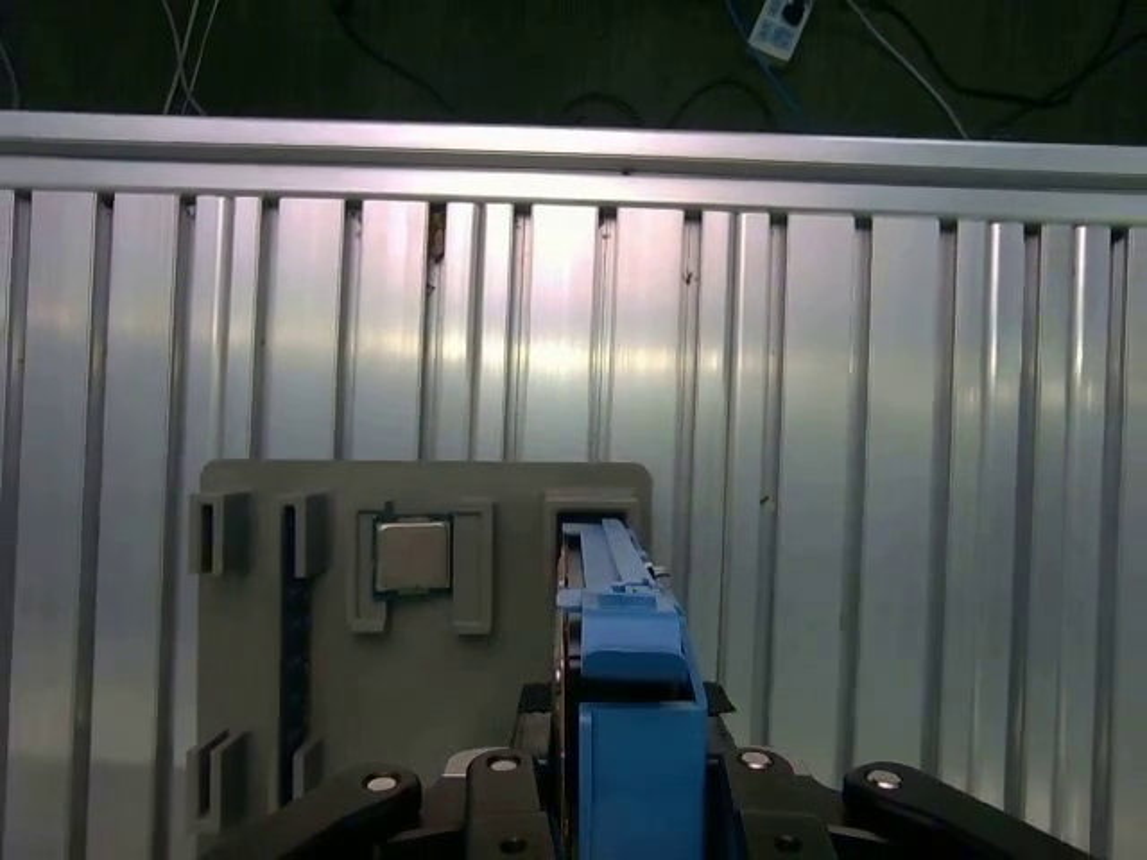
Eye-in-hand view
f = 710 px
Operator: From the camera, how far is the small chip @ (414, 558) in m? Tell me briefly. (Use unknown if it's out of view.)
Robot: I'd estimate 0.314 m.
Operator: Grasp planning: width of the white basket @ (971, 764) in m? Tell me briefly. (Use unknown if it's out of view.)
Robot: unknown
